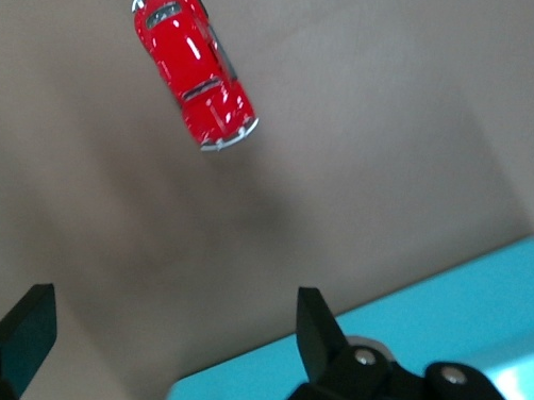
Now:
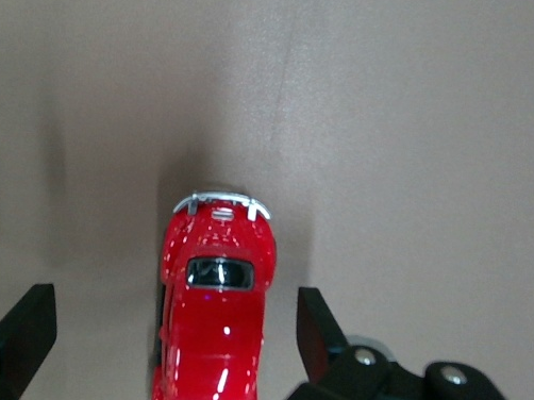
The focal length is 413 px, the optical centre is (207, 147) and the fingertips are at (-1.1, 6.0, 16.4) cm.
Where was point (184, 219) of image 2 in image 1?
[139, 12]
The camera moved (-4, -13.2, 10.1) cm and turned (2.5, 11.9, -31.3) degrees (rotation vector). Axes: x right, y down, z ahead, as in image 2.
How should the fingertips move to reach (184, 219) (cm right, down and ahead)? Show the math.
In image 1: (139, 12)
Lens distortion: small
Corrected for the turn = (139, 12) rotated by (-2.5, -11.9, 31.3) degrees = (132, -13)
Shift in y = -13 - 219 = -232 px
Pixels from centre = -13 - 147 = -160 px
Depth = (focal length * move down - pixels from centre * move ahead) / shift = (413 * (-13.2) - (-160) * 10.1) / (-232) = (-5451.6 - (-1616)) / (-232) = -3835.6 / (-232) = 16.5 cm
Right of the camera = (x - centre x) * depth / focal length = (184 - 207) * 16.5 / 413 = -0.9 cm
Down from the camera = (y - centre y) * depth / focal length = (219 - 147) * 16.5 / 413 = 2.9 cm
Offset = (right, down, depth) - fingertips = (-0.9, 2.9, 16.5) - (-1.1, 6.0, 16.4) = (0.2, -3.1, 0.1) cm
If I closed now, would that point be between the fingertips? no
